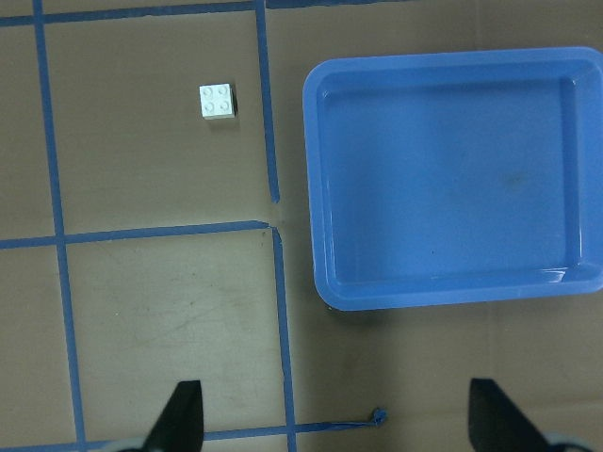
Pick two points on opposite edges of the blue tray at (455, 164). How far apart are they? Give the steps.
True size: about 26.4 cm
Edges: (451, 54), (464, 301)
Size in pixels = sqrt((464 - 451)^2 + (301 - 54)^2) = 247 px
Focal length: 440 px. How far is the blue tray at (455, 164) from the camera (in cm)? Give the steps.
Distance from the camera = focal length * true size / size in pixels = 440 * 26.4 / 247 = 47.0 cm
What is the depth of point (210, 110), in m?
0.47
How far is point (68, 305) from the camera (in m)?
0.50
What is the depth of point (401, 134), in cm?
48.8
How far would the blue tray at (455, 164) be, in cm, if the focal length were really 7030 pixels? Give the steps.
Distance from the camera = focal length * true size / size in pixels = 7030 * 26.4 / 247 = 751.4 cm
